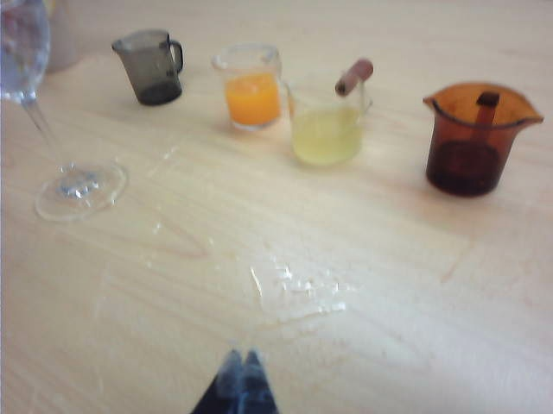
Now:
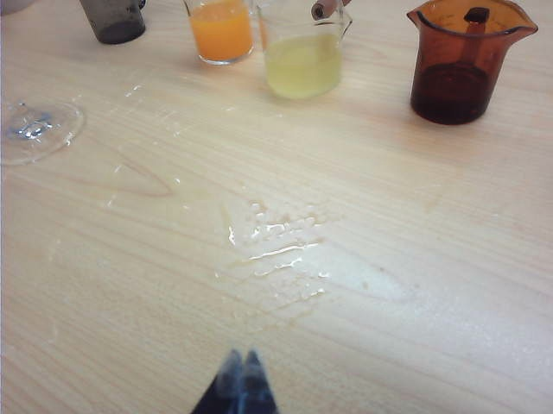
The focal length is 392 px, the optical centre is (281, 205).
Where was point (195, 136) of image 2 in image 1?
[227, 199]
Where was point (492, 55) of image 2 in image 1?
[501, 140]
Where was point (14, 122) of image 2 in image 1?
[63, 180]
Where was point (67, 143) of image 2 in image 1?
[112, 202]
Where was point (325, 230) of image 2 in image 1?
[346, 297]
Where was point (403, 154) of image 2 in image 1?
[419, 224]
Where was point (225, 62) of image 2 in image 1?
[255, 127]
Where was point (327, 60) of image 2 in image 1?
[349, 133]
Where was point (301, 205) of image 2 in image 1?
[324, 271]
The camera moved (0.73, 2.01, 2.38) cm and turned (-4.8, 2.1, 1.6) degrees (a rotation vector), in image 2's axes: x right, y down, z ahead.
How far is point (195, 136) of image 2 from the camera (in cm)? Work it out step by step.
Match in image 1: (227, 199)
Lens distortion: small
Corrected for the turn = (227, 199) rotated by (4.8, -2.1, -1.6) degrees = (211, 168)
Shift in y = 168 - 136 = 32 px
Pixels from centre = 168 - 205 = -37 px
Depth = (focal length * move down - pixels from centre * move ahead) / shift = (392 * 2.01 - (-37) * 2.38) / 32 = (787.92 - (-88.06)) / 32 = 875.98 / 32 = 27.4 cm
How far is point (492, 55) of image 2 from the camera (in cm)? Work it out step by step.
Match in image 1: (501, 140)
Lens distortion: small
Corrected for the turn = (501, 140) rotated by (4.8, -2.1, -1.6) degrees = (484, 101)
Shift in y = 101 - 55 = 46 px
Pixels from centre = 101 - 205 = -104 px
Depth = (focal length * move down - pixels from centre * move ahead) / shift = (392 * 2.01 - (-104) * 2.38) / 46 = (787.92 - (-247.52)) / 46 = 1035.44 / 46 = 22.5 cm
